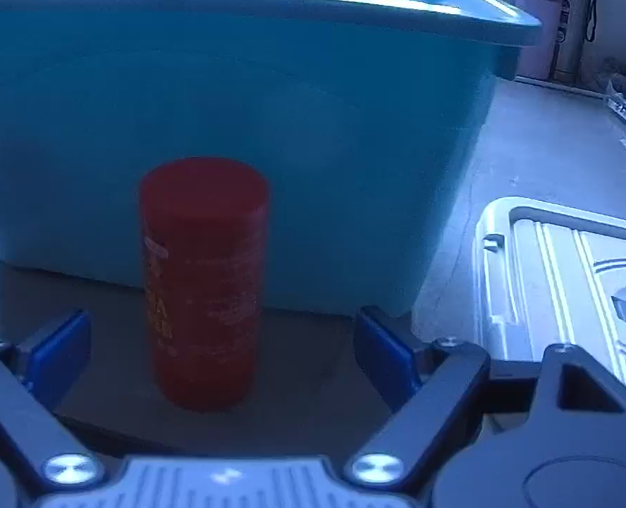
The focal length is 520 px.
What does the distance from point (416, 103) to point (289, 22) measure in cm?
6.4

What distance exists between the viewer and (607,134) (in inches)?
25.42

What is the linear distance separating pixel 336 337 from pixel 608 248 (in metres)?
0.25

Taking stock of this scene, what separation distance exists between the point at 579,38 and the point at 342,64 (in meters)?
0.84

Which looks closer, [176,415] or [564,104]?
[176,415]

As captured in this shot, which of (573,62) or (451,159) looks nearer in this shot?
(451,159)

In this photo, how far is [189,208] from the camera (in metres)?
0.18

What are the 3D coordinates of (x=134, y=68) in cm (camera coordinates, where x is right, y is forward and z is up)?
(-7.5, 20.4, 7.9)

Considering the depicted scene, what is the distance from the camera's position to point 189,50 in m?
0.20

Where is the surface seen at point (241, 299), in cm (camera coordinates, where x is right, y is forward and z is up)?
(-2.8, 20.7, -1.8)

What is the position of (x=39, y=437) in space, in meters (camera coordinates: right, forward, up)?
(-0.034, 0.059, -0.025)

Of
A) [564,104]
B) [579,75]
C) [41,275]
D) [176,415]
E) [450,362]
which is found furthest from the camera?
[579,75]

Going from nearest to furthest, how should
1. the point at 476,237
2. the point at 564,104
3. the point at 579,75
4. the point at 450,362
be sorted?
the point at 450,362, the point at 476,237, the point at 564,104, the point at 579,75

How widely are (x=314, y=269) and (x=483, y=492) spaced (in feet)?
0.74

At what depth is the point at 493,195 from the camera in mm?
455

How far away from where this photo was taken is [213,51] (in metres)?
0.20

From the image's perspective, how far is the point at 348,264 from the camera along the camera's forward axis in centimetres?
27.5

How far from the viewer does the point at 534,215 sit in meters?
0.40

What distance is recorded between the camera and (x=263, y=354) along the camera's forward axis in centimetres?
27.4

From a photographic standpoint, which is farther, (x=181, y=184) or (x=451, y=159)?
(x=451, y=159)

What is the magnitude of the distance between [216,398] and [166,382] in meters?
0.02

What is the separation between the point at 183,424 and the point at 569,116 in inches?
27.29

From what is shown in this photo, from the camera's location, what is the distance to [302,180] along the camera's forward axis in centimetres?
24.1
